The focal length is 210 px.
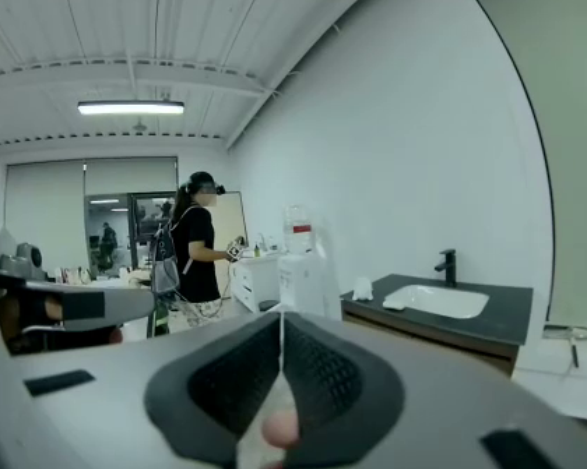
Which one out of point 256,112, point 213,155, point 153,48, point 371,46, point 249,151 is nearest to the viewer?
point 371,46

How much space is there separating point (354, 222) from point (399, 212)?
37.1cm

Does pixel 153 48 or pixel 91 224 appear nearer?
pixel 153 48

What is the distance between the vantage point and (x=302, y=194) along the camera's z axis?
2.018 meters

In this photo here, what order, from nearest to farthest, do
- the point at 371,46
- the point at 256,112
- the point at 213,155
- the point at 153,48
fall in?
1. the point at 371,46
2. the point at 153,48
3. the point at 256,112
4. the point at 213,155

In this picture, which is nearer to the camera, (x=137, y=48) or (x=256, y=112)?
(x=137, y=48)

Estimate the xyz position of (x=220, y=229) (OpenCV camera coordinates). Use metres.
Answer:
(-1.189, -0.063, 3.315)

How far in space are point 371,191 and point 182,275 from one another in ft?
4.276

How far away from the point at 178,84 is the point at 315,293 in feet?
7.866

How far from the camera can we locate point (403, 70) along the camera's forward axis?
0.964 meters

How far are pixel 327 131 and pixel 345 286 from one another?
127.3 centimetres

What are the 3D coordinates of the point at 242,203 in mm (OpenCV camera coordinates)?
(-876, -530, 3520)

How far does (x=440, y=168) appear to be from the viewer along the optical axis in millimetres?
948

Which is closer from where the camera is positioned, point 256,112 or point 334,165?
point 334,165

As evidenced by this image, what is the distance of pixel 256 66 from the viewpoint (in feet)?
5.932

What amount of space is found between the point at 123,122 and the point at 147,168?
918mm

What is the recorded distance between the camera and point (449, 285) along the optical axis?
939mm

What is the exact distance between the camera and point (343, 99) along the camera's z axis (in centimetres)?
140.3

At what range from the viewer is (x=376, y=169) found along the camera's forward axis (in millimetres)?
1289

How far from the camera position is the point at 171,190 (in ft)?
10.929

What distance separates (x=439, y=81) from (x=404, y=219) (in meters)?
0.805

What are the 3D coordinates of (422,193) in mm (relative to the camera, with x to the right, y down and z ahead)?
(722, -213, 1062)

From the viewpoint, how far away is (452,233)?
0.958 meters
